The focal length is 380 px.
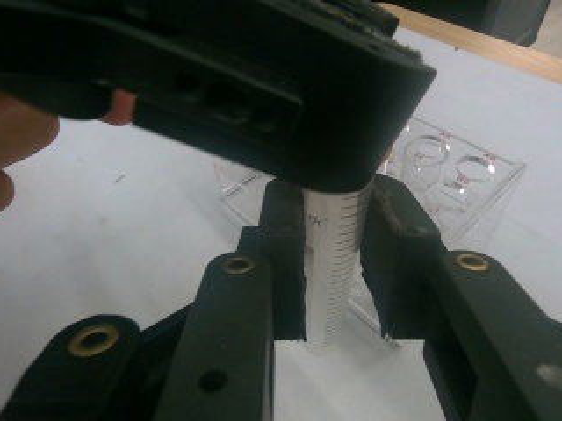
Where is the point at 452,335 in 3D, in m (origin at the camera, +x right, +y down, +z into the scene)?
(0.032, 0.024, 0.070)

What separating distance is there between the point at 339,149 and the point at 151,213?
9.22 inches

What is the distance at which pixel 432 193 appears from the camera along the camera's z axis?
0.531 ft

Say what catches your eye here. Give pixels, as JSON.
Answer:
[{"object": "clear graduated tube", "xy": [336, 264]}]

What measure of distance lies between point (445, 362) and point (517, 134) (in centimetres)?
29.0

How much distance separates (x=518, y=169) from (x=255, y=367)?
0.541ft

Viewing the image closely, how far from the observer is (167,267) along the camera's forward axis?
234mm

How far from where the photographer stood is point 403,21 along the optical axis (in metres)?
0.508

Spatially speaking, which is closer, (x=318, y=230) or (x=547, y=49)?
(x=318, y=230)

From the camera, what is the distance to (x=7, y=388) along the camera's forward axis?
0.633 feet

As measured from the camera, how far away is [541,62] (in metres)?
0.413

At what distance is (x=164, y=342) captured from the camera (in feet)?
0.228

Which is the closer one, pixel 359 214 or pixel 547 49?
pixel 359 214

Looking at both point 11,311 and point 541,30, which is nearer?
point 11,311

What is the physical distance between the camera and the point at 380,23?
8.9cm

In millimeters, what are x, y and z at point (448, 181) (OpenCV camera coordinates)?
(75, -13, 166)

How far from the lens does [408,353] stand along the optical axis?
18.5 centimetres

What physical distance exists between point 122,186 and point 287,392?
0.191 m
